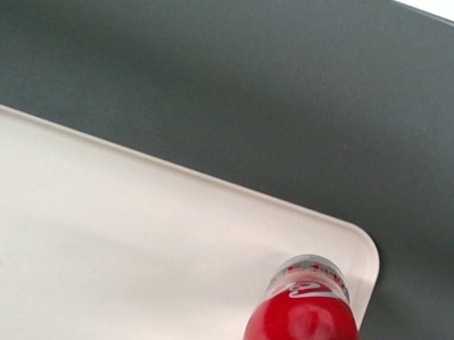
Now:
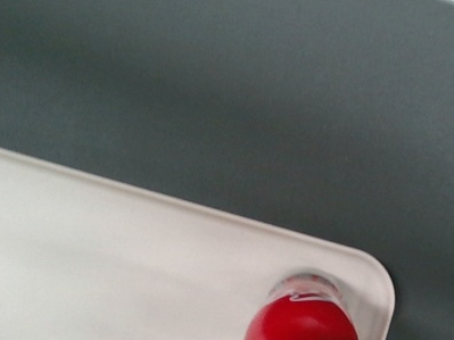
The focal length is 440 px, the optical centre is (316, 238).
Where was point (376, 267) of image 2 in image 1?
[364, 239]
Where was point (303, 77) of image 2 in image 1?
[312, 76]
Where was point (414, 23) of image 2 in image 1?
[409, 35]
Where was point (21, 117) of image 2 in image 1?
[69, 97]
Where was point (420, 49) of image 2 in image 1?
[412, 57]
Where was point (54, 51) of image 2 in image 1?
[100, 42]
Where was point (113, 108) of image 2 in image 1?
[148, 93]
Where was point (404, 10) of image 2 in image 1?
[400, 24]
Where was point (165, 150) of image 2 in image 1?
[191, 132]
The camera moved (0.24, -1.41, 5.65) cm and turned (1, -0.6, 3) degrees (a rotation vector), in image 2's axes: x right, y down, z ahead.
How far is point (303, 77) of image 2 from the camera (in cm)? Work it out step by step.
Same point in image 1: (312, 76)
Lens distortion: small
Corrected for the turn = (312, 76) rotated by (-1, 0.6, -3) degrees = (308, 85)
Disparity in y = 85 - 77 = 8 px, too small to triangulate
Estimated depth ≈ 30.4 cm
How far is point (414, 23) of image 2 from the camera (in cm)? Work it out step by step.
Same point in image 1: (409, 35)
Lens distortion: small
Corrected for the turn = (409, 35) rotated by (-1, 0.6, -3) degrees = (403, 39)
Disparity in y = 39 - 23 = 16 px
Pixels from centre = 39 - 238 = -199 px
Depth = (focal length × move down - pixels from centre × move ahead) / disparity = (440 × (-1.41) - (-199) × 5.65) / 16 = (-620.4 - (-1124.35)) / 16 = 503.95 / 16 = 31.5 cm
